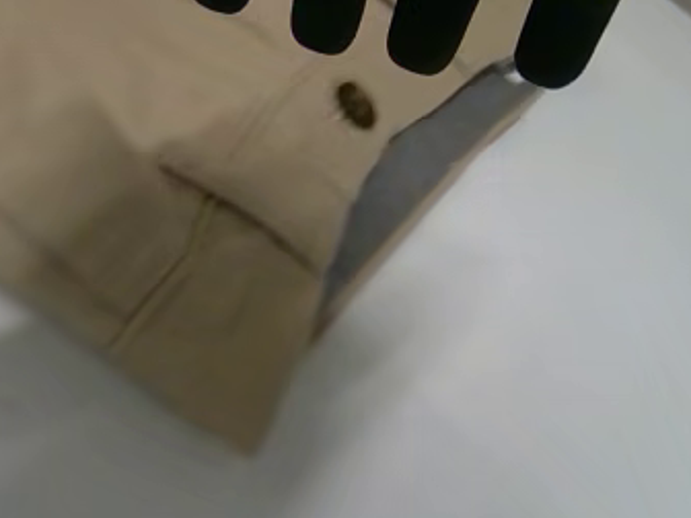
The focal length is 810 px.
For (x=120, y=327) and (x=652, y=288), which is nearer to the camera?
(x=120, y=327)

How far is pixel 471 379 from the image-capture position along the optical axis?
0.815ft

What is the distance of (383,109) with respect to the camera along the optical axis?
31.6 cm

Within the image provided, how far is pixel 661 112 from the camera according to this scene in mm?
479

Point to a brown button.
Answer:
[350, 93]

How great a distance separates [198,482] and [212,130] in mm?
118

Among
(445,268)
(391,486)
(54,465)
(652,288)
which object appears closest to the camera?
(54,465)

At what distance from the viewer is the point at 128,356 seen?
18.9 centimetres

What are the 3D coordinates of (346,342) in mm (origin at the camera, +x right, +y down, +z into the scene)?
(0, 23, 231)

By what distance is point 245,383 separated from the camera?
203 mm

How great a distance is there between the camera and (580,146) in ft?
1.29

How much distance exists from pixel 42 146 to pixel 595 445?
0.18 metres

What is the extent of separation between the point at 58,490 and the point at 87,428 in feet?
0.05

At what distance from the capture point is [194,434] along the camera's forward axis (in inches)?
7.34

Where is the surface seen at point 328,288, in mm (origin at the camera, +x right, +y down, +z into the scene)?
(-6, 9, 241)

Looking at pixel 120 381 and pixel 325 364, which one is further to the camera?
pixel 325 364

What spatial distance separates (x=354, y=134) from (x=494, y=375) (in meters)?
0.10

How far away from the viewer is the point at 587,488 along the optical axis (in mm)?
244
